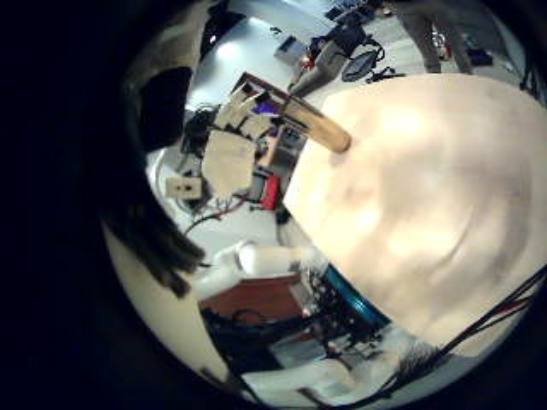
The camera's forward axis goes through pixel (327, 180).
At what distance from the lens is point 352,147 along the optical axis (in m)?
0.447

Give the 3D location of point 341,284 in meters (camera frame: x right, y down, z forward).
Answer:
(0.044, 0.386, 0.395)

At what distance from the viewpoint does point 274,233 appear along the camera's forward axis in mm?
2193

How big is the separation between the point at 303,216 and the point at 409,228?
430mm

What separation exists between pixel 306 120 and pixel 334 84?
2840 millimetres

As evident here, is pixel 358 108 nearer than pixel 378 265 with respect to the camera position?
No

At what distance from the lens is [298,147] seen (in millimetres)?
1491

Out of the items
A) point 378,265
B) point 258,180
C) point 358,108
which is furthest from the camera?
point 258,180

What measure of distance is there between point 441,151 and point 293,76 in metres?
4.691

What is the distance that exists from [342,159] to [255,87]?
4.103m

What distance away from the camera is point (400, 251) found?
24.4 centimetres

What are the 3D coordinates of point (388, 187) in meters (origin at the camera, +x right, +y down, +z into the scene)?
(0.154, 0.017, 0.313)

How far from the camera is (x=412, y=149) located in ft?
0.941

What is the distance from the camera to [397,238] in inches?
10.25

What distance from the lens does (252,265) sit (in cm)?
30.5

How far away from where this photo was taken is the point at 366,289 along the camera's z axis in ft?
0.867

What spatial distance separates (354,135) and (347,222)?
0.308 meters

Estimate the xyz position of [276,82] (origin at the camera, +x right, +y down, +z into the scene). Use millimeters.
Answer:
(-1619, -2979, 3131)

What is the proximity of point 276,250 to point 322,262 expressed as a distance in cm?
18.3

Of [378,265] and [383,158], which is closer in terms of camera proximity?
[378,265]

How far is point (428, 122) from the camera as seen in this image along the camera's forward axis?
0.265m

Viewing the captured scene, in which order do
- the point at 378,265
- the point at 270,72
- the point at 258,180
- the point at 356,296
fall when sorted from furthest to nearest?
the point at 270,72, the point at 258,180, the point at 356,296, the point at 378,265

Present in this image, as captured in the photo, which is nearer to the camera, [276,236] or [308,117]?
[308,117]
